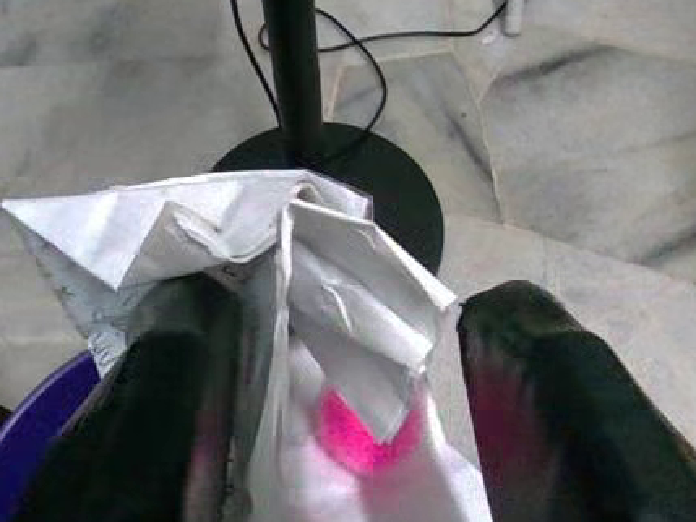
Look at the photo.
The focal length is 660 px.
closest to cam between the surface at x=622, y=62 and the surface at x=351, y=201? The surface at x=351, y=201
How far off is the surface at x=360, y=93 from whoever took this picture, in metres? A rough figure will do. 0.84 metres
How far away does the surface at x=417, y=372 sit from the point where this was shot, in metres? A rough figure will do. 0.10 metres
